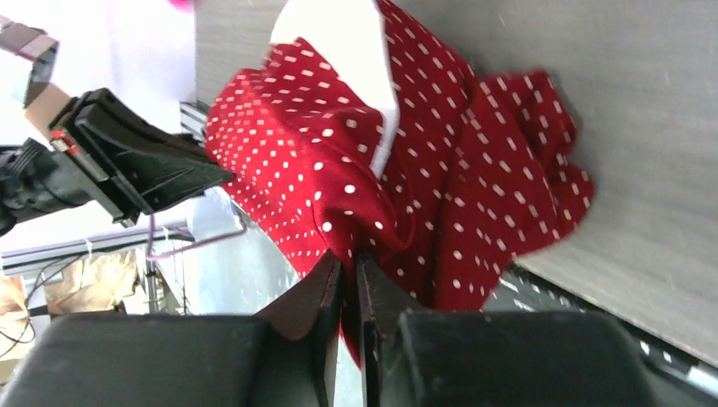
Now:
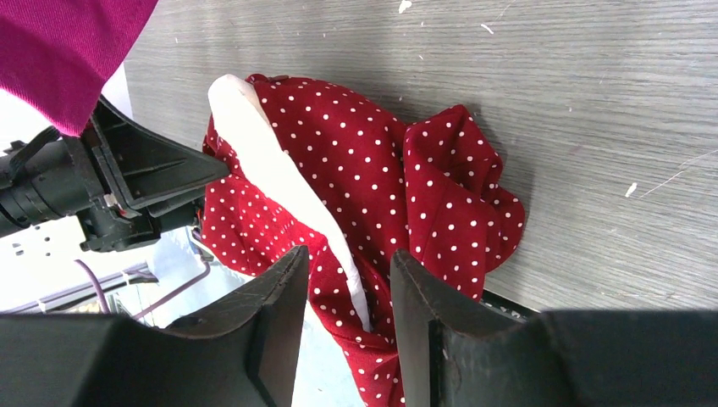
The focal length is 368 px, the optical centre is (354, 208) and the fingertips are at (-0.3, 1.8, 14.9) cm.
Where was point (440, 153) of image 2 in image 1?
[513, 109]
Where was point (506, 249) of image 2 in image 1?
[568, 227]
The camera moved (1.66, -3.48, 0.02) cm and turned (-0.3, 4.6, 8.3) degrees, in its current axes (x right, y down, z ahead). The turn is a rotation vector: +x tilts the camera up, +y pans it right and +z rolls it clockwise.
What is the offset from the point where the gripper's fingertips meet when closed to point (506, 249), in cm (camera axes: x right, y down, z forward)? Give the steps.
In image 1: (568, 227)
Lens distortion: small
Corrected for the turn = (568, 227) rotated by (0.3, -4.6, -8.3) degrees = (531, 197)
Disparity in y = 197 − 249 = -52 px
Pixels from centre = 197 − 208 = -11 px
Depth = (focal length × move down − pixels from centre × move ahead) / disparity = (368 × (-3.48) − (-11) × 0.02) / (-52) = (-1280.64 − (-0.22)) / (-52) = -1280.42 / (-52) = 24.6 cm
Right of the camera ≈ 10.3 cm
Down from the camera ≈ 2.8 cm
From the fingertips = (right, down, depth) − fingertips = (10.3, 2.8, 24.6) − (-0.3, 1.8, 14.9) = (10.6, 1.0, 9.7) cm
Between the fingers? no
